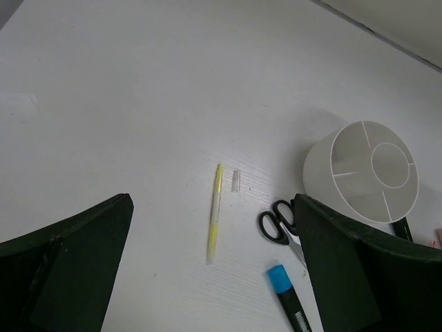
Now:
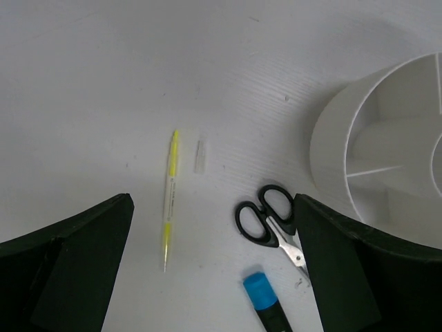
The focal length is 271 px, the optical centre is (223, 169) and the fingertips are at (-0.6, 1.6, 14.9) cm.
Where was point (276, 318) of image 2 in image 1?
[293, 300]
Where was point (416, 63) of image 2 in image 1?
[353, 125]
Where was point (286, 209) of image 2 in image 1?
[291, 218]
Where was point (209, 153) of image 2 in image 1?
[240, 178]
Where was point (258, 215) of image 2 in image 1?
[274, 220]
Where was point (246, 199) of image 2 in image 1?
[266, 210]
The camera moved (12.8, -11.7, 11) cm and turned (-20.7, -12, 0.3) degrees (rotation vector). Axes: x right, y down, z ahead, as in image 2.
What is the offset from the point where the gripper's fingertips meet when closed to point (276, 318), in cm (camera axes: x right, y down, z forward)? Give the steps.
In image 1: (293, 300)
Lens distortion: small
With the camera's turn undone = (293, 300) rotated by (20.7, 12, -0.3) degrees = (348, 198)
Parallax in y = 198 - 318 = -120 px
Pixels from centre = 198 - 169 = 29 px
Depth = (focal length * move down - pixels from centre * move ahead) / parallax = (271 * (-11.7) - 29 * 11) / (-120) = (-3170.7 - 319) / (-120) = -3489.7 / (-120) = 29.1 cm
Right of the camera = (x - centre x) * depth / focal length = (276 - 223) * 29.1 / 271 = 5.7 cm
Down from the camera = (y - centre y) * depth / focal length = (318 - 169) * 29.1 / 271 = 16.0 cm
From the fingertips = (right, down, depth) - fingertips = (5.7, 16.0, 29.1) - (-0.6, 1.6, 14.9) = (6.3, 14.4, 14.2) cm
Would the fingertips close on that exact spot? no
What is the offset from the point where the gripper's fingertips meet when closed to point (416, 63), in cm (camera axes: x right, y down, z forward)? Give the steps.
In image 1: (353, 125)
Lens distortion: small
With the camera's turn undone = (353, 125) rotated by (20.7, 12, -0.3) degrees = (460, -5)
Parallax in y = -5 - 63 = -68 px
Pixels from centre = -5 - 169 = -174 px
Depth = (focal length * move down - pixels from centre * move ahead) / parallax = (271 * (-11.7) - (-174) * 11) / (-68) = (-3170.7 - (-1914)) / (-68) = -1256.7 / (-68) = 18.5 cm
Right of the camera: about 13.4 cm
Down from the camera: about -7.4 cm
From the fingertips = (right, down, depth) - fingertips = (13.4, -7.4, 18.5) - (-0.6, 1.6, 14.9) = (14.0, -9.0, 3.6) cm
Would the fingertips close on that exact spot? no
